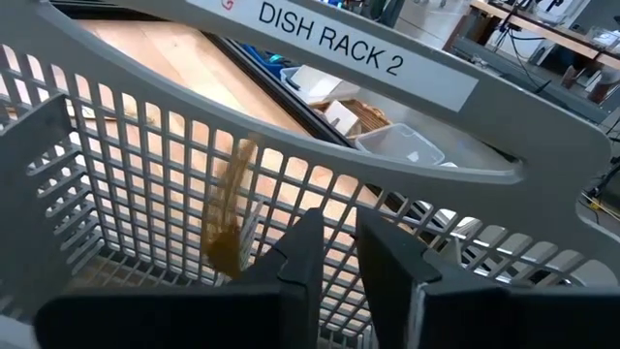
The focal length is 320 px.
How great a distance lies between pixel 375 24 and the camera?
0.332 feet

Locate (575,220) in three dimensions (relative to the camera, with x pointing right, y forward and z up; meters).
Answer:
(0.109, 0.126, -0.019)

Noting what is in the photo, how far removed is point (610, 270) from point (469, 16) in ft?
10.01

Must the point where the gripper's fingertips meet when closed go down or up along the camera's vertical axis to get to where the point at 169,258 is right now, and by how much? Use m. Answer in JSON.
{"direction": "down", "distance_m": 0.038}

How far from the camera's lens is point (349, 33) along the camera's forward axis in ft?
0.34

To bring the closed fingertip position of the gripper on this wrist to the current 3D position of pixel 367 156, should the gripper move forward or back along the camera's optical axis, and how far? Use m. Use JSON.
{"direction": "forward", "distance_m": 0.022}

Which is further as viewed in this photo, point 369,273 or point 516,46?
point 516,46

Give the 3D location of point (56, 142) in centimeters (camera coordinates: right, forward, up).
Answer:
(-12.1, 14.8, 1.5)

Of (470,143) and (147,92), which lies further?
(470,143)

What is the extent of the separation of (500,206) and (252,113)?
343mm

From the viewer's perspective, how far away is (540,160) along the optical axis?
4.52 inches

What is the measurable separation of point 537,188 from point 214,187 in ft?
0.46

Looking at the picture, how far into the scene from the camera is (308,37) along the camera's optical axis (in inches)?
4.14

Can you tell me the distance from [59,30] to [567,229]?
0.22 m

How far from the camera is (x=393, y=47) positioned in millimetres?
103

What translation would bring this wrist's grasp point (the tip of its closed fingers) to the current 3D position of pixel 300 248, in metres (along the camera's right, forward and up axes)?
(-0.013, -0.035, 0.001)

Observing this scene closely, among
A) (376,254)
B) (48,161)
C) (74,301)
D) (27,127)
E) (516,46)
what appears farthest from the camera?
(516,46)

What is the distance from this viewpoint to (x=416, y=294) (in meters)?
0.06

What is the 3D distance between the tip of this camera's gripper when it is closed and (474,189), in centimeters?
6.0

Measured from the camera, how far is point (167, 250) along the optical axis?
0.657 ft

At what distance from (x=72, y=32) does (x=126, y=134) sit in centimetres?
4.7

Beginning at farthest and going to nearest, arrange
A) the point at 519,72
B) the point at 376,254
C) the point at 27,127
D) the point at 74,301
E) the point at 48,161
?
the point at 519,72 → the point at 48,161 → the point at 27,127 → the point at 376,254 → the point at 74,301

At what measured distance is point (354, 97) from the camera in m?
1.98

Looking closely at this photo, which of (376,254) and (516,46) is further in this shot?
(516,46)

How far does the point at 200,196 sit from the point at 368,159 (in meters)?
0.09

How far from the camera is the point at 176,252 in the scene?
0.661ft

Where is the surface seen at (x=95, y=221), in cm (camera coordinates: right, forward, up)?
(-13.6, 19.7, -3.1)
